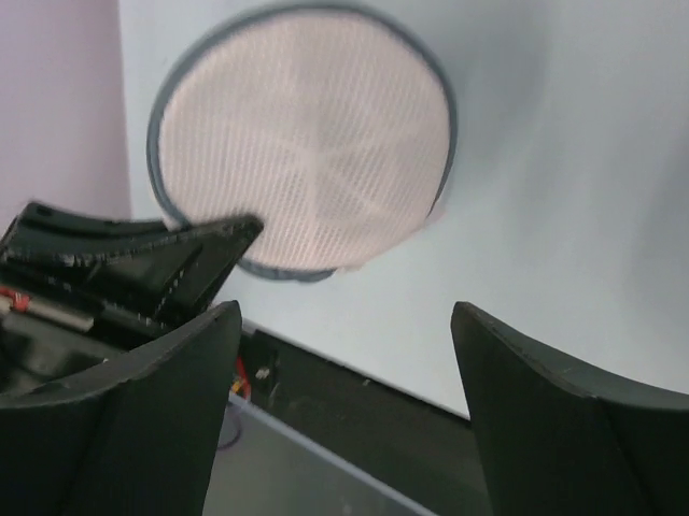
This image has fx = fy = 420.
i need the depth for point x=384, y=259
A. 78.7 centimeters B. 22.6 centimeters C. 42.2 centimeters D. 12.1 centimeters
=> C
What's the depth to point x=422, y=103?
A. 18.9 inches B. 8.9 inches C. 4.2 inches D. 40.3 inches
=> B
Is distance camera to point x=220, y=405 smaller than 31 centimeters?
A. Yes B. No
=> A
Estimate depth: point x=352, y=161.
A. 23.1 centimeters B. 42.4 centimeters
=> A
